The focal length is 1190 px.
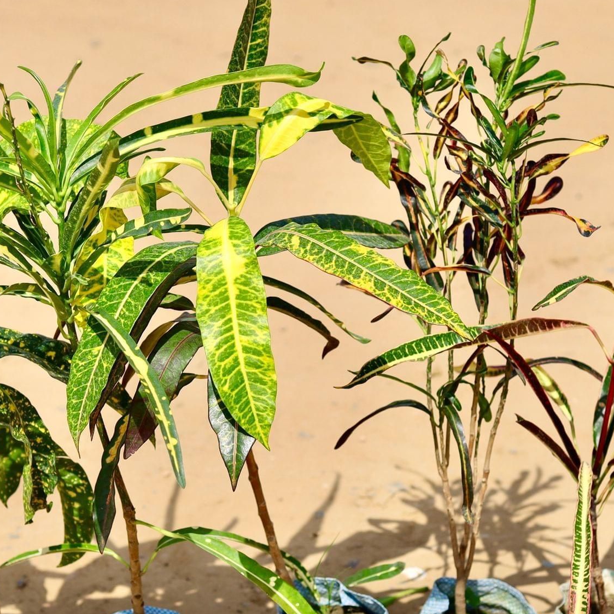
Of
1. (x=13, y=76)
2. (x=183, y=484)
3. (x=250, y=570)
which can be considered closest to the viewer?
(x=183, y=484)

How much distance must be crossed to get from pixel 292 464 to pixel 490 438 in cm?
103

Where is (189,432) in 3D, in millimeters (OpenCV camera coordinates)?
(-329, 351, 3325)

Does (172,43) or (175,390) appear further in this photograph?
(172,43)

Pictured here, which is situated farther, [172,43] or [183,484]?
[172,43]

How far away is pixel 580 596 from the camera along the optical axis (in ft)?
6.42

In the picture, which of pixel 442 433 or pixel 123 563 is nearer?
pixel 123 563

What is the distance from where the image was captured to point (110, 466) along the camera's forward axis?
1964 millimetres

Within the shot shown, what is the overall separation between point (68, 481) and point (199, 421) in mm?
1209

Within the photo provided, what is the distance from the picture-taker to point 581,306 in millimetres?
3798

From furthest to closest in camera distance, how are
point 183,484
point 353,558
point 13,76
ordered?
point 13,76 > point 353,558 > point 183,484

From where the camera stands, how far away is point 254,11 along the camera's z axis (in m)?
1.94

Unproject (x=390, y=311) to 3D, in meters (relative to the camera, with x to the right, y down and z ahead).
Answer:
(0.14, 0.01, 2.01)

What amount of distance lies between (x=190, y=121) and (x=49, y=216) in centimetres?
29

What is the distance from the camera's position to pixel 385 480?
3.08 meters

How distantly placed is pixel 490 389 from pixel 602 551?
28.0 inches

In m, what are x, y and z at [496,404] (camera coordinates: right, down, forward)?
(0.53, 0.27, 3.34)

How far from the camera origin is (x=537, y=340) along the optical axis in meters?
3.66

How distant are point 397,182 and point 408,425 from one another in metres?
1.30

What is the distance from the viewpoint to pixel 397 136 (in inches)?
83.5

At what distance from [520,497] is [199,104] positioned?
2602 mm

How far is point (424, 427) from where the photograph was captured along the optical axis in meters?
3.30

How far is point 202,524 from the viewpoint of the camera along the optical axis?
116 inches
